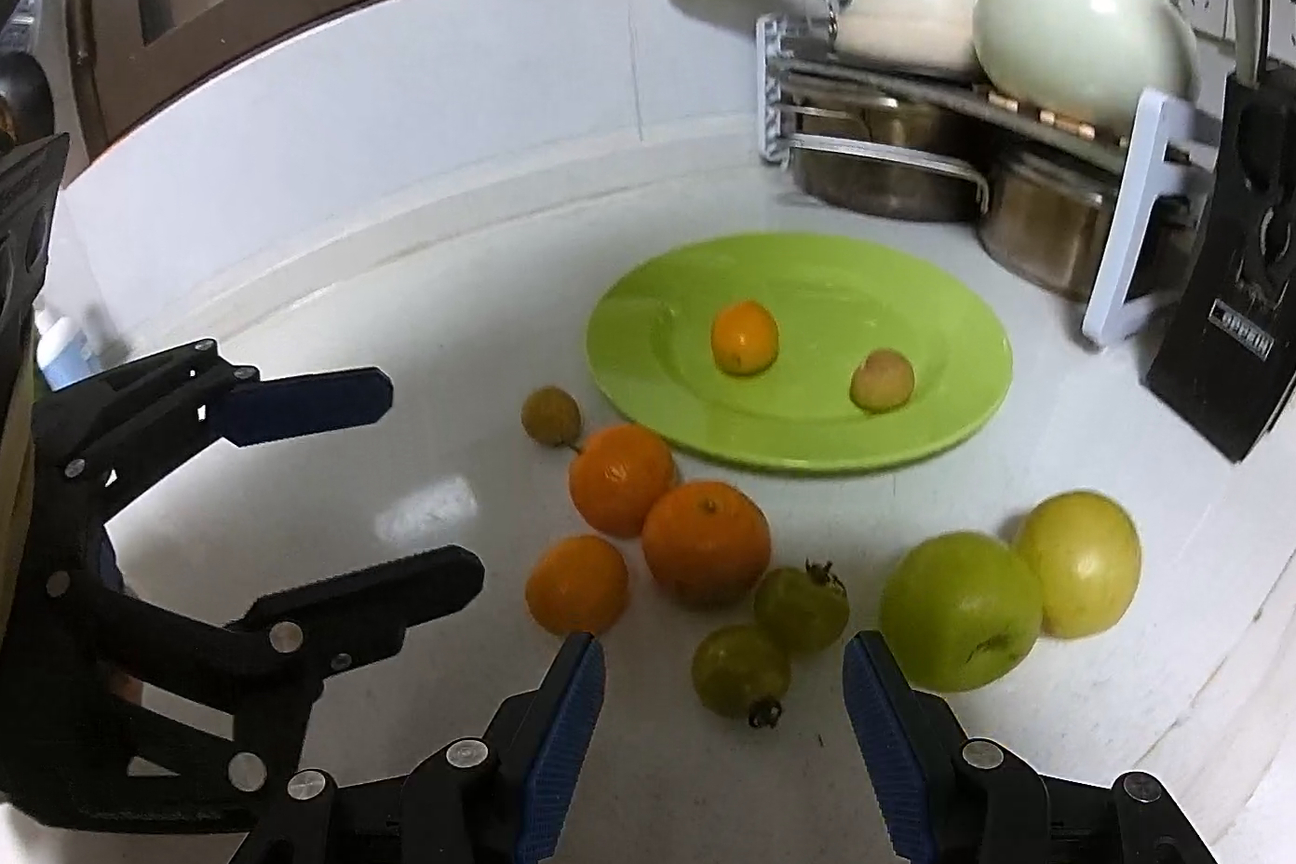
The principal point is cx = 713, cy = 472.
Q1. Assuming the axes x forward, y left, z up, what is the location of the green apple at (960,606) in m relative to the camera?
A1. [0.143, -0.063, -0.032]

